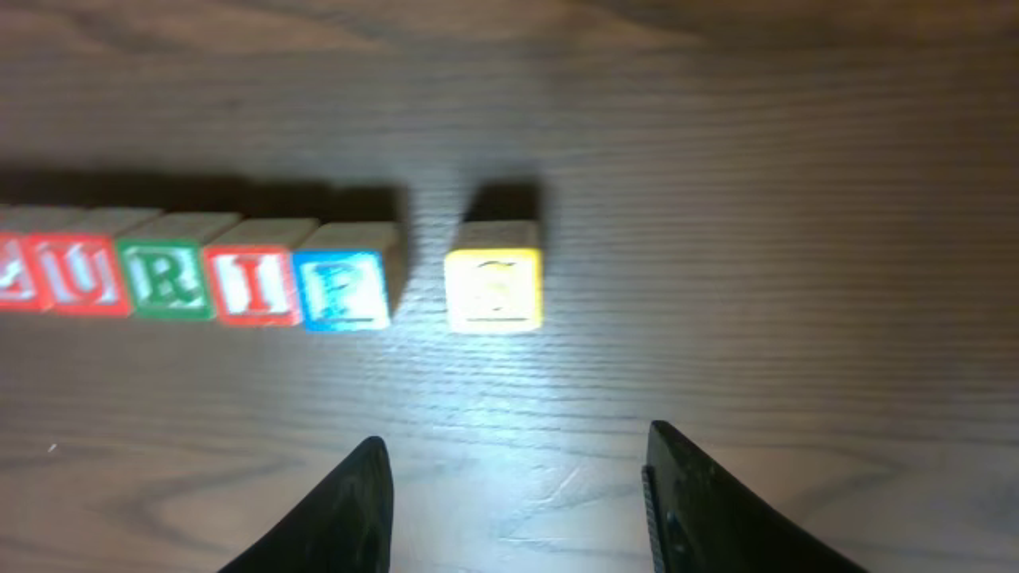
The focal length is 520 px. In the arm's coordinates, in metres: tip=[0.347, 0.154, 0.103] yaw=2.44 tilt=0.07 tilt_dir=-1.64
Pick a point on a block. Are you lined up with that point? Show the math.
Block: pixel (494, 260)
Going straight down, the gripper lands at: (516, 296)
Offset right in the image ≈ -0.007 m
Offset up in the image ≈ 0.013 m
Image right, in the arm's axes = (cos(yaw), sin(yaw)) = (cos(2.44), sin(2.44)) = (-0.764, 0.645)
Image up, in the arm's axes = (-sin(yaw), cos(yaw)) = (-0.645, -0.764)
Move = offset right × image right + offset up × image up = -0.007 × (-0.764, 0.645) + 0.013 × (-0.645, -0.764) = (-0.003, -0.014) m
Target = tip + move = (0.347, 0.154) + (-0.003, -0.014) = (0.344, 0.140) m
Distance to move = √((-0.003)² + (-0.014)²) = 0.014 m
Lined up (within 0.02 m)? 0.014 < 0.02, so yes
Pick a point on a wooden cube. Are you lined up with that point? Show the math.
Wooden cube: pixel (161, 247)
Going straight down, the gripper lands at: (516, 296)
Offset right in the image ≈ -0.119 m
Offset up in the image ≈ 0.015 m
Image right, in the arm's axes = (cos(yaw), sin(yaw)) = (cos(2.44), sin(2.44)) = (-0.764, 0.645)
Image up, in the arm's axes = (-sin(yaw), cos(yaw)) = (-0.645, -0.764)
Move = offset right × image right + offset up × image up = -0.119 × (-0.764, 0.645) + 0.015 × (-0.645, -0.764) = (0.081, -0.088) m
Target = tip + move = (0.347, 0.154) + (0.081, -0.088) = (0.428, 0.066) m
Distance to move = √(0.081² + (-0.088)²) = 0.120 m
Lined up (within 0.02 m)? 0.120 ≥ 0.02, so no
